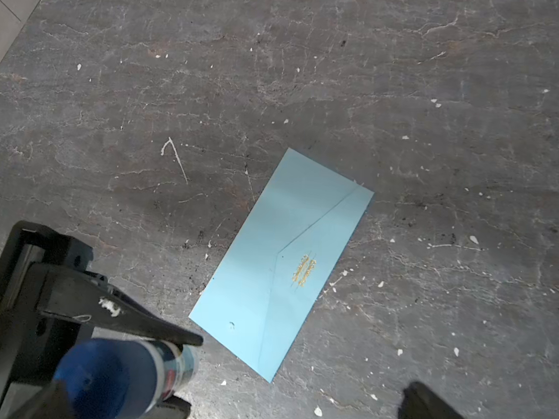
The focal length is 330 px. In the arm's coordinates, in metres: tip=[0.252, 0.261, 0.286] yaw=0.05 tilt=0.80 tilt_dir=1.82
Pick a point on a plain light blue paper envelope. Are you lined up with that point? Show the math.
Plain light blue paper envelope: pixel (253, 307)
Where the gripper would land if lowered vertically: (286, 339)
Offset right in the picture ≈ -0.034 m
Offset up in the picture ≈ 0.031 m
Picture right, in the arm's axes = (cos(yaw), sin(yaw)) = (cos(0.05), sin(0.05)) = (0.999, 0.050)
Picture up, in the arm's axes = (-sin(yaw), cos(yaw)) = (-0.050, 0.999)
Move = offset right × picture right + offset up × picture up = -0.034 × (0.999, 0.050) + 0.031 × (-0.050, 0.999) = (-0.036, 0.029) m
Target = tip + move = (0.252, 0.261) + (-0.036, 0.029) = (0.216, 0.290) m
Length of the move = √((-0.036)² + 0.029²) = 0.046 m
Lined up (within 0.02 m)? 0.046 ≥ 0.02, so no
